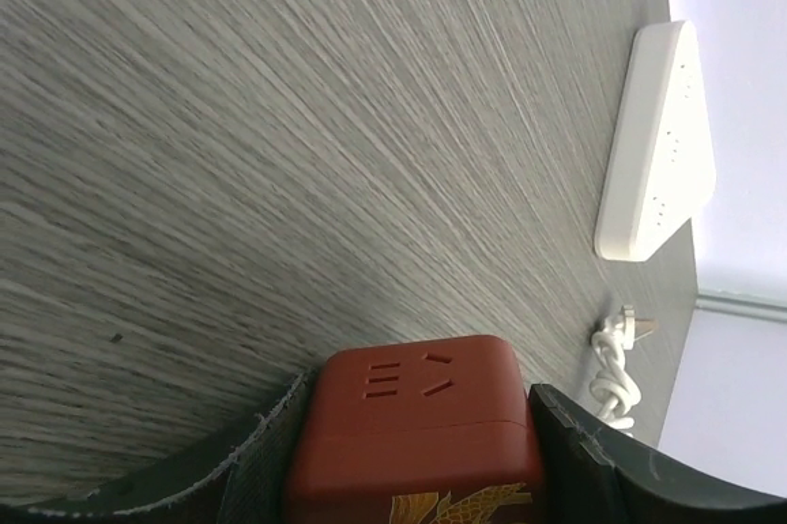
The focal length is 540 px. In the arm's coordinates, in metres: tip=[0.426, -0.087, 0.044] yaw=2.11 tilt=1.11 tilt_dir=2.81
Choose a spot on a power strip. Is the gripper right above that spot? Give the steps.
Power strip: at (661, 177)
Where the gripper would land: (341, 371)
Gap right in the image: about 0.253 m
Gap up in the image: about 0.061 m
Image right, in the arm's axes = (cos(yaw), sin(yaw)) = (cos(2.11), sin(2.11)) = (-0.513, 0.858)
Image up, in the arm's axes = (-sin(yaw), cos(yaw)) = (-0.858, -0.513)
Move = gap right * image right + gap up * image up = 0.253 * (-0.513, 0.858) + 0.061 * (-0.858, -0.513) = (-0.182, 0.186) m
Goal = tip + move = (0.426, -0.087) + (-0.182, 0.186) = (0.244, 0.099) m
Distance to move = sqrt((-0.182)^2 + 0.186^2) = 0.260 m
Lined up (within 0.02 m)? 0.260 >= 0.02, so no
